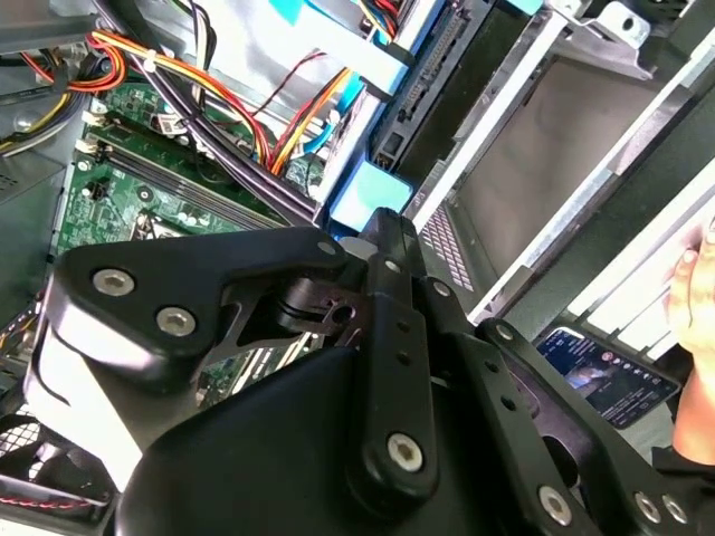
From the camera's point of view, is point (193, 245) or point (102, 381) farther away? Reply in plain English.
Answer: The farther one is point (193, 245).
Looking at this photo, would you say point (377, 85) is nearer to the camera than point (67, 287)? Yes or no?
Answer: No.
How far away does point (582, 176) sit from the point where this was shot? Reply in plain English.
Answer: Close to 18.8 centimetres.
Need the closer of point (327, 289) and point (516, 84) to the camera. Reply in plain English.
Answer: Point (327, 289), by the look of it.
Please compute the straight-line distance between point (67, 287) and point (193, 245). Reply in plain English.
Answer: Approximately 2.7 centimetres.
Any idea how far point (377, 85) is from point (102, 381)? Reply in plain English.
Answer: Straight line: 8.7 centimetres.
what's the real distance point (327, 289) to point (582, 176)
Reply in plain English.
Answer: ~13.7 centimetres
